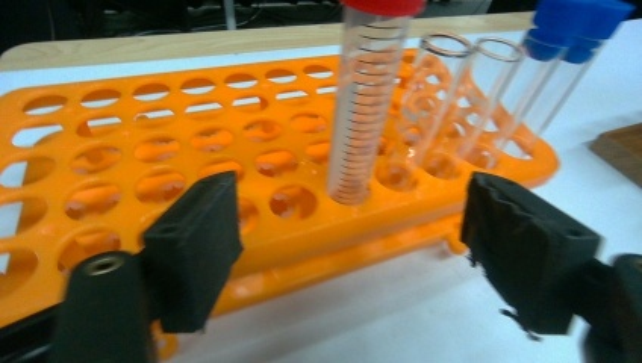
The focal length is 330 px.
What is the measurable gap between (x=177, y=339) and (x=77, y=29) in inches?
57.54

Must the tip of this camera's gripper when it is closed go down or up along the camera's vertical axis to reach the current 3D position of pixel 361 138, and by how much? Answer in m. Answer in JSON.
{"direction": "up", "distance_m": 0.021}

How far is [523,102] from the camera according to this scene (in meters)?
0.125

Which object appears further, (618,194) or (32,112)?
(618,194)

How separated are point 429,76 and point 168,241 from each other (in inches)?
3.65

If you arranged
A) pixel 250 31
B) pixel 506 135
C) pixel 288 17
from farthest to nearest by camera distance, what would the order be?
1. pixel 288 17
2. pixel 250 31
3. pixel 506 135

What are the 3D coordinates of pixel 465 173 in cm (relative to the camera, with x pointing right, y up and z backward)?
(6.3, 0.4, -14.3)

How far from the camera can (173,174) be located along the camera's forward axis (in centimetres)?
13.1

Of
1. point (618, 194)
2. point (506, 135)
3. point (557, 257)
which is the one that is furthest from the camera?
point (618, 194)

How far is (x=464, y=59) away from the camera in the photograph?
10.5 cm

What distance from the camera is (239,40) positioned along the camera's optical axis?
35.8cm

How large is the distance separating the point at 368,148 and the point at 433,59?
0.035m

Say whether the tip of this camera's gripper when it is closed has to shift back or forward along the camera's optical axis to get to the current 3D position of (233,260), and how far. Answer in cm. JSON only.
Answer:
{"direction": "back", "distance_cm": 2.5}

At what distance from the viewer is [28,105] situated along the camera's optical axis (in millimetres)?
151

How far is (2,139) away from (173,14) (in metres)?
1.538

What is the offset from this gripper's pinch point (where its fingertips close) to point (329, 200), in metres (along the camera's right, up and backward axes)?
(-0.006, 0.000, -0.013)

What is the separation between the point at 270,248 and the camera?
11.4 centimetres

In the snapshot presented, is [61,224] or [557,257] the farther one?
[61,224]

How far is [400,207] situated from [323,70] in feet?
0.363

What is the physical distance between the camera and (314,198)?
0.418 ft

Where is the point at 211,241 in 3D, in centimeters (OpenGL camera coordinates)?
(-2.5, -1.3, -7.4)

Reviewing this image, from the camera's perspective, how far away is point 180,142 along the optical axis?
142 mm

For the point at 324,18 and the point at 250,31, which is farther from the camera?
the point at 324,18

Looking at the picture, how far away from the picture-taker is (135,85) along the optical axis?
0.167 metres

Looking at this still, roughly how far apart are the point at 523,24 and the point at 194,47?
17.81 inches

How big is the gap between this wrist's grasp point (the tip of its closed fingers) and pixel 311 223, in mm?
16

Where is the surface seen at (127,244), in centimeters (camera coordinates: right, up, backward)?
(-6.3, -2.0, -10.7)
